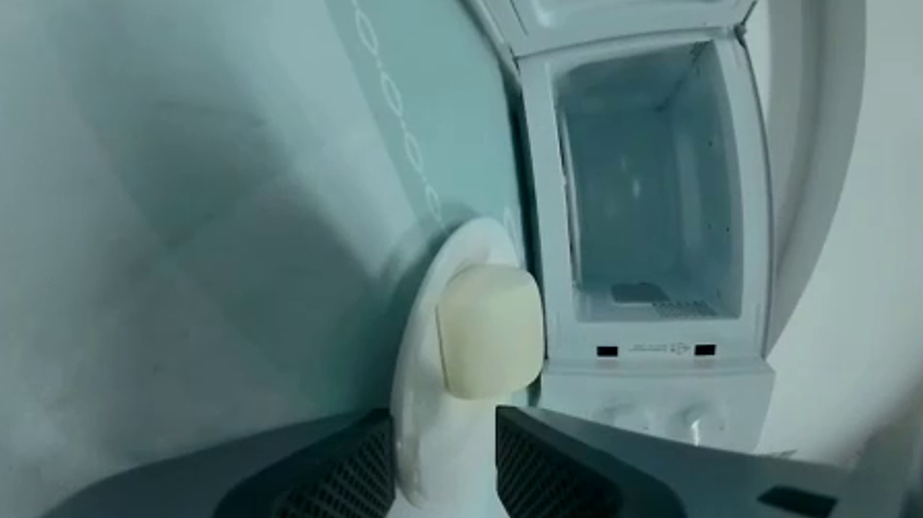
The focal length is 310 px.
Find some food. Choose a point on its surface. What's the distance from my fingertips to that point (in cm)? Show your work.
Where the fingertips would meet: pixel (470, 402), depth: about 11.0 cm
Food: pixel (488, 333), depth: about 13.7 cm
Forward = object depth - fingertip depth = 13.7 - 11.0 = 2.7 cm
Right of the fingertips: about 1.0 cm
Down from the fingertips: about -2.0 cm
Straight-line distance = sqrt(forward^2 + right^2 + down^2) = sqrt(2.7^2 + 1.0^2 + (-2.0)^2) = 3.5 cm
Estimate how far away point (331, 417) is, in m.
0.085
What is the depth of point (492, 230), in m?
0.187
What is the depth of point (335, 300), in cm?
9.3
